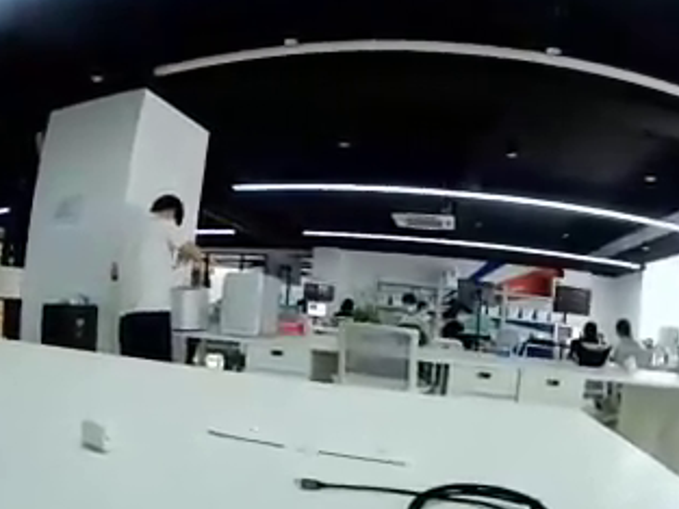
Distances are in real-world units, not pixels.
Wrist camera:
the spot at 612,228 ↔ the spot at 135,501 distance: 6.68 m.
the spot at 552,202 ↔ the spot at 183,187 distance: 4.02 m.
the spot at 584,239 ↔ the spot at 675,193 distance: 2.00 m.
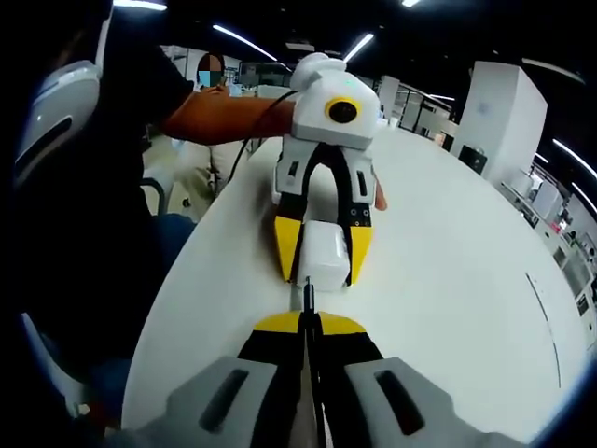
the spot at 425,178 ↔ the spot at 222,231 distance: 0.49 m.
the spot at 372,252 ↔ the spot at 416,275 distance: 0.05 m.
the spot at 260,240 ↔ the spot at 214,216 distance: 0.07 m.
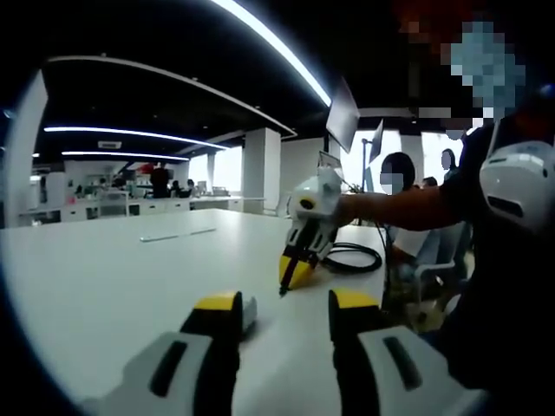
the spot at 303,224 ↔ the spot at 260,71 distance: 3.04 m.
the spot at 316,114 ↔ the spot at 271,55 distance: 2.28 m.
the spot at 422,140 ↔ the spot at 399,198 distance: 5.00 m.
